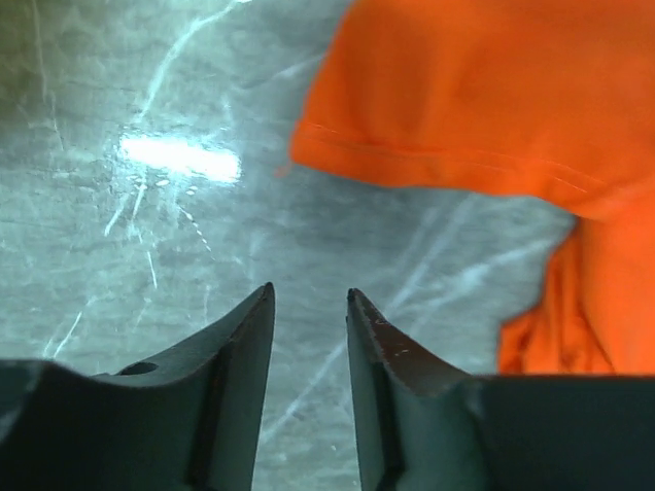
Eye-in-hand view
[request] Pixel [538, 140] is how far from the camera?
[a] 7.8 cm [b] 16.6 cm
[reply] b
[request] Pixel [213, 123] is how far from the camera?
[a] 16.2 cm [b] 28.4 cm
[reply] a
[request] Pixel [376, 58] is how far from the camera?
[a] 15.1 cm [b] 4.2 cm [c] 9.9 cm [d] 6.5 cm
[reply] a
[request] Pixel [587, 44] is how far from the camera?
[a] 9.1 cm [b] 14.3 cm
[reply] b
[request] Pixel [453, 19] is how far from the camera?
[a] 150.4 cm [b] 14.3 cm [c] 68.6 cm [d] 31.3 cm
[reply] b
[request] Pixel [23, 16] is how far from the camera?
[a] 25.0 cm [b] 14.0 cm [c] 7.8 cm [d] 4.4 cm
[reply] b
